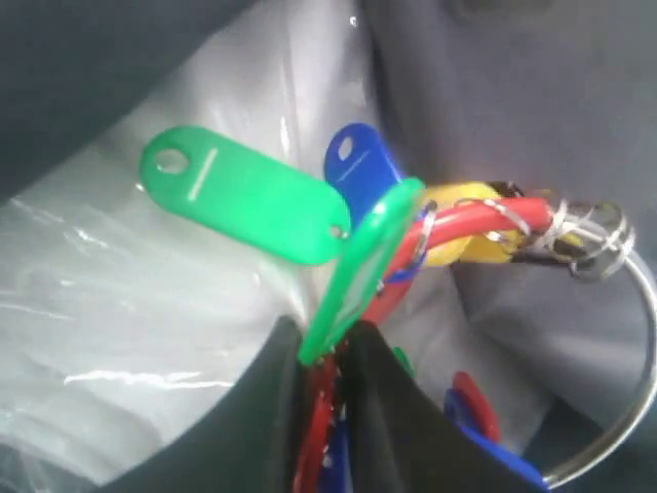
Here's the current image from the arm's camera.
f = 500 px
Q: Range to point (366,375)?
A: About 9.1 centimetres
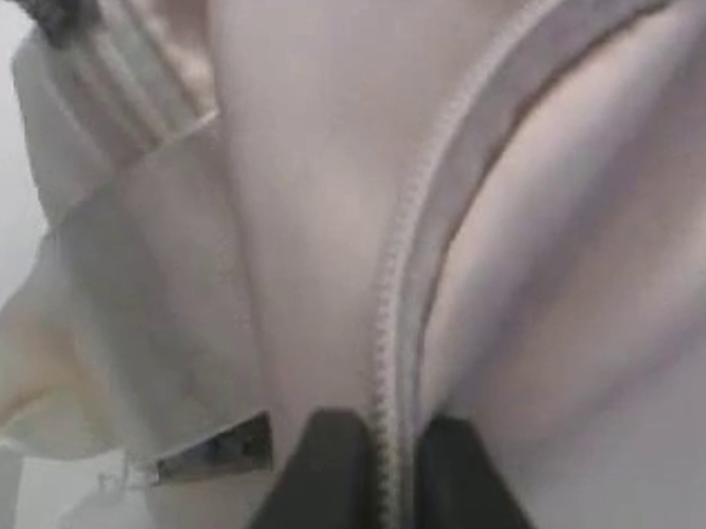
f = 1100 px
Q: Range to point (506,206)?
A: About 11.9 centimetres
